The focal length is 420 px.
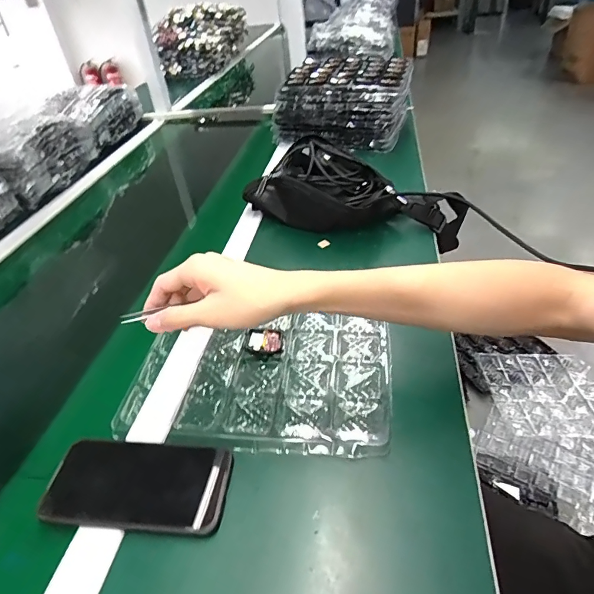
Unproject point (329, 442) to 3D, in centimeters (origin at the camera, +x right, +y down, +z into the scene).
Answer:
(3.1, 13.9, 40.2)

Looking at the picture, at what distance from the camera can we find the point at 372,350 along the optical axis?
0.49 m

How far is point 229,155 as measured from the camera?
144.8 cm

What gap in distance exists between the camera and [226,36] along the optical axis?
6.410 feet

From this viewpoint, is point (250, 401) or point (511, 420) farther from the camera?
point (511, 420)

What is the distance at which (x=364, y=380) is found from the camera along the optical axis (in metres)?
0.46

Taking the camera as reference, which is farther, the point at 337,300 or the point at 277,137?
the point at 277,137

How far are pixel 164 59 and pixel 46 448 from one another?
1674 millimetres

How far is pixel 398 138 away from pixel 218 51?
127.8 cm

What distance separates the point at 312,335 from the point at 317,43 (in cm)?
151.6

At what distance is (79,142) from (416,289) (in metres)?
0.98

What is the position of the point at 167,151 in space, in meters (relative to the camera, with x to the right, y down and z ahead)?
(-0.438, -0.490, 1.419)

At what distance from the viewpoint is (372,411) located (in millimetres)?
429

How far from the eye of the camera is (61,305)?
94.4 cm

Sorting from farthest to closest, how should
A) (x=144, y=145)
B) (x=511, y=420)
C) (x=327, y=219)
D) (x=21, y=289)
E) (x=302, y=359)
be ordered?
1. (x=144, y=145)
2. (x=511, y=420)
3. (x=21, y=289)
4. (x=327, y=219)
5. (x=302, y=359)

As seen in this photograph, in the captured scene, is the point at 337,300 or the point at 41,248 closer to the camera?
the point at 337,300

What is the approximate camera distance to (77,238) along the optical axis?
1021 millimetres

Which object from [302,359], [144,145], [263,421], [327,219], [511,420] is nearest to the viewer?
[263,421]

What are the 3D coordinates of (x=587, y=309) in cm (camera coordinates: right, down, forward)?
(25.3, 1.1, 36.7)

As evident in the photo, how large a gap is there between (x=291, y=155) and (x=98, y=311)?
0.63m

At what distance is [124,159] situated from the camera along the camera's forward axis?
120.2 cm

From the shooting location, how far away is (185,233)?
159.8 centimetres

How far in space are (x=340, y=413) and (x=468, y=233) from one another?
0.43 m
